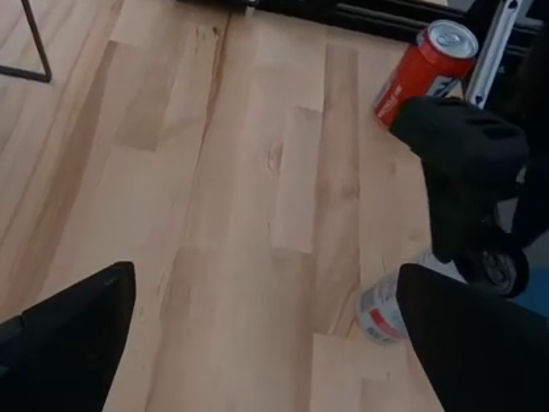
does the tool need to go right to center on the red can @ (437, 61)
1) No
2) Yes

2

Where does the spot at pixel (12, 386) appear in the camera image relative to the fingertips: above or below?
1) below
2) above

1

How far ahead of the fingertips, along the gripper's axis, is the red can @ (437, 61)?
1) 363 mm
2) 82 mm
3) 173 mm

1

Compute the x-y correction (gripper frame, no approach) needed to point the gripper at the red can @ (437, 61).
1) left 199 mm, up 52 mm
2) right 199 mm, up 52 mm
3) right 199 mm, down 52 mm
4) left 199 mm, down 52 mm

2

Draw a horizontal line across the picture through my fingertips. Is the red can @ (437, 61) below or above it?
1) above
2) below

1

